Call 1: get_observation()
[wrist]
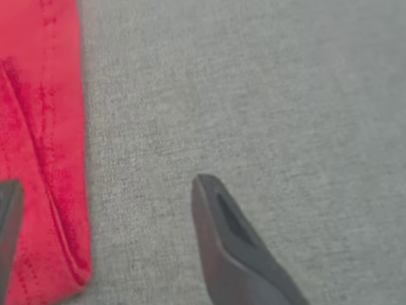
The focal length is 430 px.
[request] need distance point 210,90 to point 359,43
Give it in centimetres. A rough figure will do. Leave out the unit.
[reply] 6
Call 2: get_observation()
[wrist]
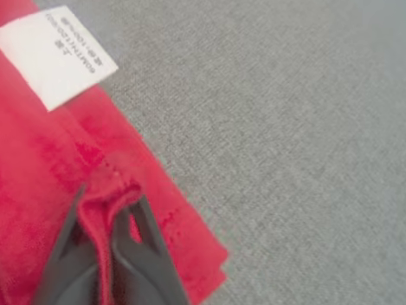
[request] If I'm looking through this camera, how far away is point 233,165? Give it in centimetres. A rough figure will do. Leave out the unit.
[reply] 15
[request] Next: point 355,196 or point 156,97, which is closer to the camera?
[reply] point 156,97
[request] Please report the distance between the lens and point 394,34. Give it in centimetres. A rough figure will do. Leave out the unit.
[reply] 28
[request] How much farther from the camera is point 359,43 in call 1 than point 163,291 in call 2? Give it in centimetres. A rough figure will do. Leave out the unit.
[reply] 10
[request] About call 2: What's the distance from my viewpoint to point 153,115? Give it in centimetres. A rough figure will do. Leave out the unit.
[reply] 14
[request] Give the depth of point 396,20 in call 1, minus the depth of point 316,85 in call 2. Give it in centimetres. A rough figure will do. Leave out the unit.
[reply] -3
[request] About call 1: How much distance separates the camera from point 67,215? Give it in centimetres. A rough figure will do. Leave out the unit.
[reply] 14
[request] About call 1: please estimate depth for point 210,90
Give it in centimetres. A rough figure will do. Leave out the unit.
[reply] 16
